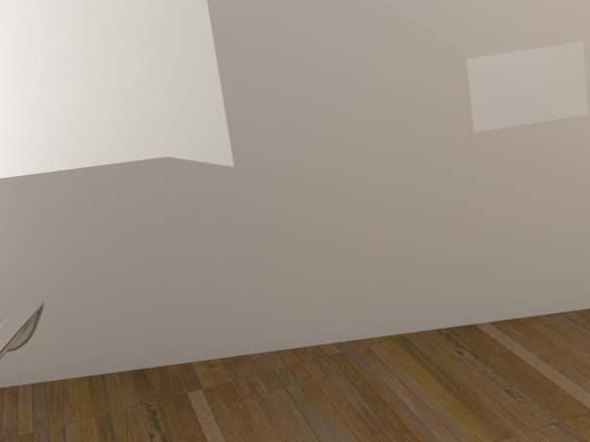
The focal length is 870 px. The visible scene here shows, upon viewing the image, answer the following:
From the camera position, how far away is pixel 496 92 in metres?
3.40

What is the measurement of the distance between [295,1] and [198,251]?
1.08 metres

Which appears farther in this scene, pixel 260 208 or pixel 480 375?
pixel 260 208

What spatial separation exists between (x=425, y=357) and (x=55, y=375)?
5.02 feet

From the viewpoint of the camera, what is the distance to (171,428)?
318 cm

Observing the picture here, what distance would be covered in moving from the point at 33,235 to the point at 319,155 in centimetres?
119

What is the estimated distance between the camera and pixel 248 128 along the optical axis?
3.41m

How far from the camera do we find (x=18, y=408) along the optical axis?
349 cm

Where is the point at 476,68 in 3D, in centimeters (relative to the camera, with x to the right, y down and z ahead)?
(71, -60, 337)

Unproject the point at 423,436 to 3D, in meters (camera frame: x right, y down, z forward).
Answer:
(0.42, 0.71, 2.92)

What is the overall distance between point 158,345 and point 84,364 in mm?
319

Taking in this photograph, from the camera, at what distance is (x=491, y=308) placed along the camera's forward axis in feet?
12.0

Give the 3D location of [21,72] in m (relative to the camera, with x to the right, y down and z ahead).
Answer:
(-1.05, -0.57, 3.31)

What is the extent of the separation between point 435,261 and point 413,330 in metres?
0.31

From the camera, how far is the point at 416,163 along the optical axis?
3.48m

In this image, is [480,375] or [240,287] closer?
[480,375]

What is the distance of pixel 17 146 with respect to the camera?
3.39 meters

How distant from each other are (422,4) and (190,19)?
0.89 metres

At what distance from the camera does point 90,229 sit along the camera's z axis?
3.50 meters

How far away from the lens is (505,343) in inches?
137
